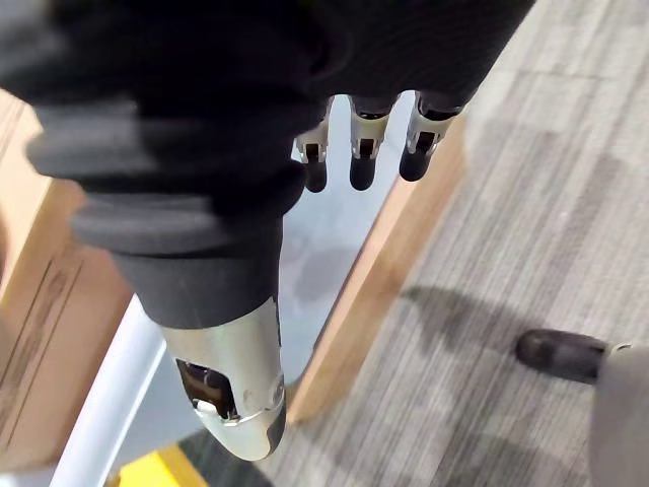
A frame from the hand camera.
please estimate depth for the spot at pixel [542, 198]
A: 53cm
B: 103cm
A
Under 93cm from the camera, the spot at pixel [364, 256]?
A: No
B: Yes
B
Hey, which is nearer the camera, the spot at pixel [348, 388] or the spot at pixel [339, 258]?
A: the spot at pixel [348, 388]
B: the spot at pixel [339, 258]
B
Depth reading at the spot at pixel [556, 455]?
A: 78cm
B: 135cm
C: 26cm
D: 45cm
D
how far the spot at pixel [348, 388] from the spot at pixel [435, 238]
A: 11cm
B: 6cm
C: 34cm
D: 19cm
C
